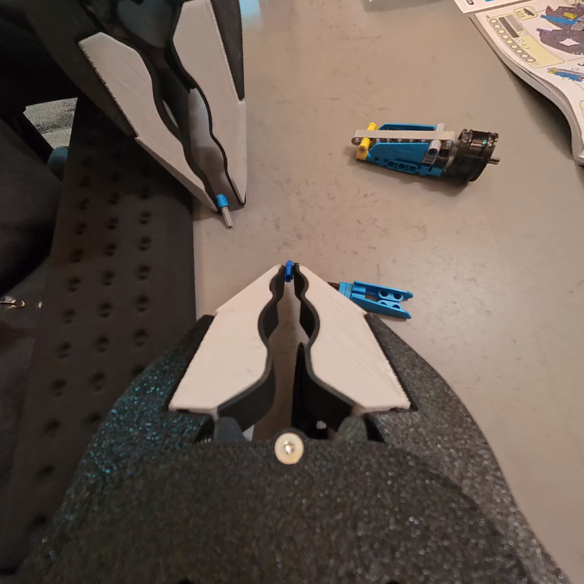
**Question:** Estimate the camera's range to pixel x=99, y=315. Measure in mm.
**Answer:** around 153 millimeters

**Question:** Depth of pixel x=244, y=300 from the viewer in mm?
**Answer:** around 102 millimeters

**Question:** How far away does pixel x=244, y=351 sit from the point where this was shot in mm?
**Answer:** around 79 millimeters

